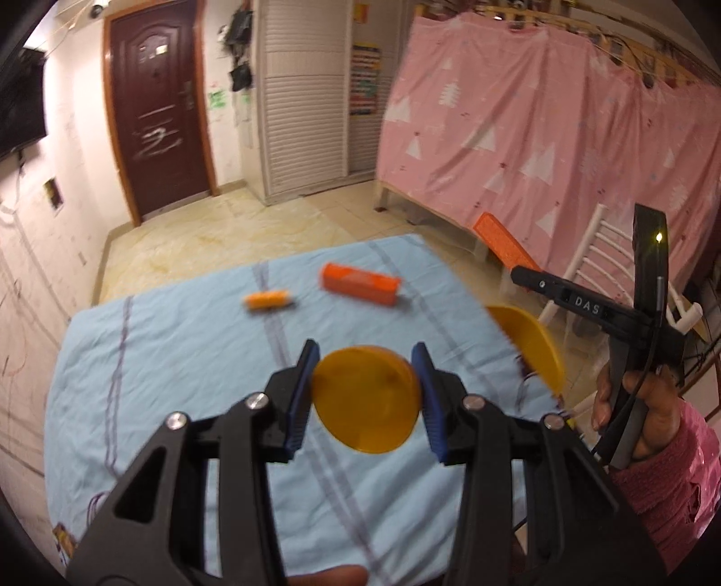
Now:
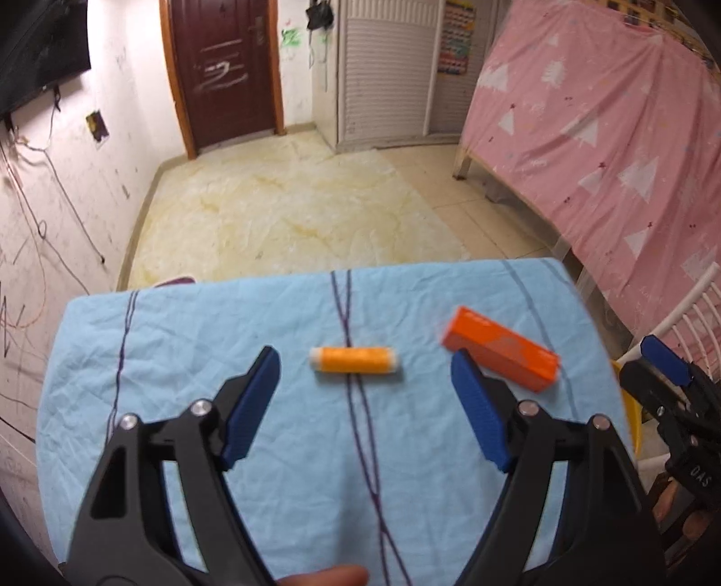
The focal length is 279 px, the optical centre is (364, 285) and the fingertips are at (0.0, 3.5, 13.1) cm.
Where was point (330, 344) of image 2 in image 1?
[252, 294]
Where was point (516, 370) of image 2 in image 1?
[367, 291]
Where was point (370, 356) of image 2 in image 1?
[275, 295]
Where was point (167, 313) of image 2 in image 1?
[155, 302]
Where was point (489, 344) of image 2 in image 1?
[344, 278]
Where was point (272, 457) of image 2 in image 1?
[224, 359]
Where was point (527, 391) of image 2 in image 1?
[383, 305]
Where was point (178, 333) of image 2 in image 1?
[164, 309]
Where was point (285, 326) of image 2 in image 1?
[230, 292]
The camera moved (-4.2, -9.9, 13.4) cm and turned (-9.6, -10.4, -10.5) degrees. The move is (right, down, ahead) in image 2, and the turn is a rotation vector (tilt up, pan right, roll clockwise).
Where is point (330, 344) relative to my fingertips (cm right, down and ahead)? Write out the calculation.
In image 1: (252, 294)
Lens distortion: small
With the camera's turn undone = (252, 294) rotated by (9.6, 10.4, 10.5) degrees = (311, 233)
Parallax in y = 233 - 344 = -111 px
Pixels from centre = 233 - 285 = -52 px
Depth = (focal length * move down - pixels from centre * move ahead) / parallax = (279 * (-9.9) - (-52) * 13.4) / (-111) = (-2762.1 - (-696.8)) / (-111) = -2065.3 / (-111) = 18.6 cm
Right of the camera = (x - centre x) * depth / focal length = (330 - 364) * 18.6 / 279 = -2.3 cm
Down from the camera = (y - centre y) * depth / focal length = (344 - 285) * 18.6 / 279 = 3.9 cm
From the fingertips = (right, down, depth) - fingertips = (-2.3, 3.9, 18.6) - (0.0, 3.5, 13.1) = (-2.3, 0.4, 5.5) cm
If I closed now, would that point be between the fingertips? no
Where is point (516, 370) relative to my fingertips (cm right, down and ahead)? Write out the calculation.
In image 1: (367, 291)
Lens distortion: too large to triangulate
Estimated depth ≈ 16.9 cm
Right of the camera ≈ 10.8 cm
Down from the camera ≈ 6.0 cm
From the fingertips = (right, down, depth) - fingertips = (10.8, 6.0, 16.9) - (0.0, 3.5, 13.1) = (10.8, 2.5, 3.8) cm
If I closed now, would that point be between the fingertips? no
